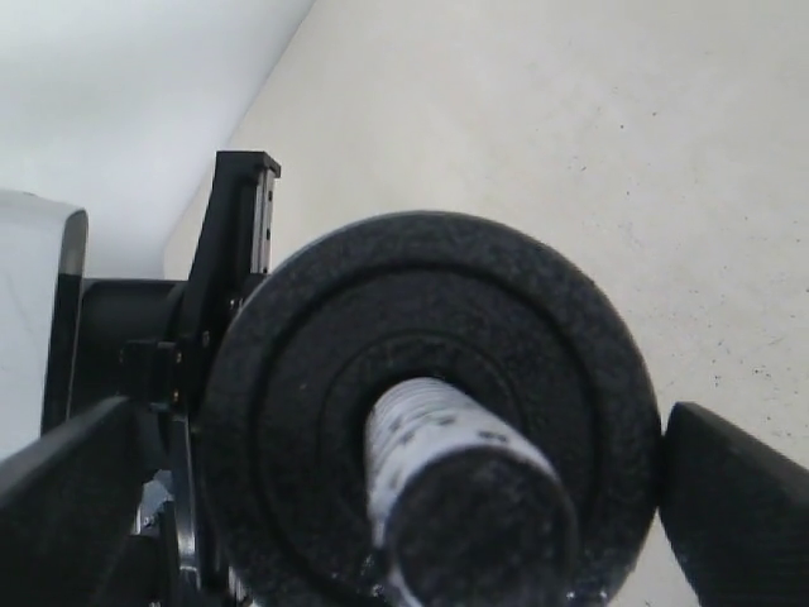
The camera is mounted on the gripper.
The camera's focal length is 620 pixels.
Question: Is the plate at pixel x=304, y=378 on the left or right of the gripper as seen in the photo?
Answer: left

